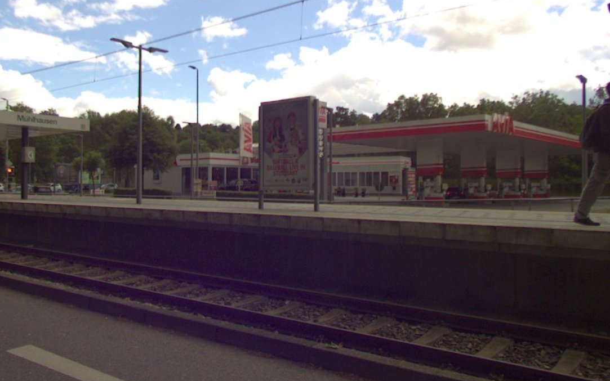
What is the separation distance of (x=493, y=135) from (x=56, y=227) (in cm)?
3496

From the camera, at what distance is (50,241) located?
13.9 metres

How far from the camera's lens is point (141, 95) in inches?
570

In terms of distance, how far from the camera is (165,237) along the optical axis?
1131cm

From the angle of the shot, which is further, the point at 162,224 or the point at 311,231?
the point at 162,224

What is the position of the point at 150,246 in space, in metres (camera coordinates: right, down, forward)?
(-3.26, 1.16, 11.59)

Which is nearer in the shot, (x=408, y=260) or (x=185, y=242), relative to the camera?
(x=408, y=260)

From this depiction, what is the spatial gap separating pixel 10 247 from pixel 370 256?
861 cm

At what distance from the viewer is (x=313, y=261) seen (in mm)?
9258

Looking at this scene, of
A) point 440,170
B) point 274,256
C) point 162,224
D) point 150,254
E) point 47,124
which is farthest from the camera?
point 440,170

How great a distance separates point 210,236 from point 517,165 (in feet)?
170

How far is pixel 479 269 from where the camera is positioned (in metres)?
7.81

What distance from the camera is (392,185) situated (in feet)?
244

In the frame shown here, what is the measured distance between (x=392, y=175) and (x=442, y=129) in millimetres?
34278

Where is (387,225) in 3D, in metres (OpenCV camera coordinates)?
(1.08, 0.46, 7.80)

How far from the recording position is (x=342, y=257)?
29.4 ft

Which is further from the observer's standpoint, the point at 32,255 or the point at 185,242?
the point at 32,255

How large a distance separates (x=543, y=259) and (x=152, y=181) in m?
57.9

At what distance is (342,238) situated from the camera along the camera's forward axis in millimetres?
8228

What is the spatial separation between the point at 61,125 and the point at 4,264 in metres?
9.64

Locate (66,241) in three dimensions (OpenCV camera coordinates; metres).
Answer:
(-5.98, 1.26, 13.47)

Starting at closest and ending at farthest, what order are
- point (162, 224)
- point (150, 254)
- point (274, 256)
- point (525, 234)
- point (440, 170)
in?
point (525, 234), point (274, 256), point (162, 224), point (150, 254), point (440, 170)

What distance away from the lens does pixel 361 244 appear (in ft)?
28.8
